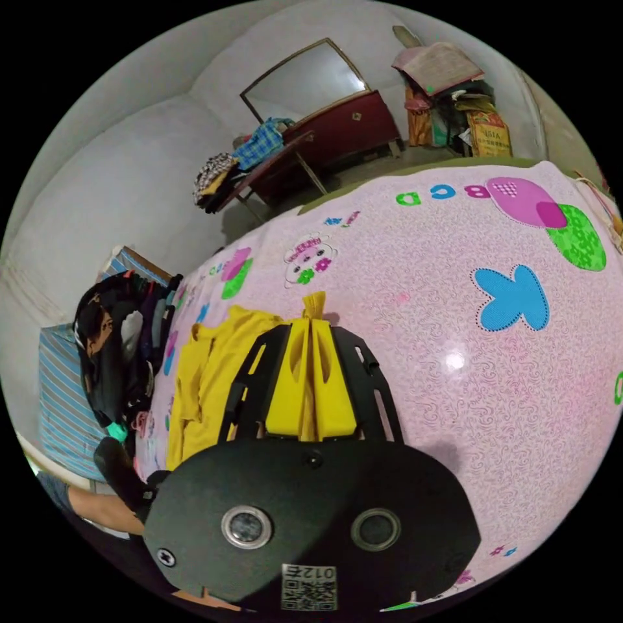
The picture puts the spot at (189, 225) at a depth of 165 cm.
As the crow flies, the spot at (249, 226) to the spot at (422, 185) is 228 cm.
From where the picture was taken, the spot at (253, 163) is about 109 cm away.
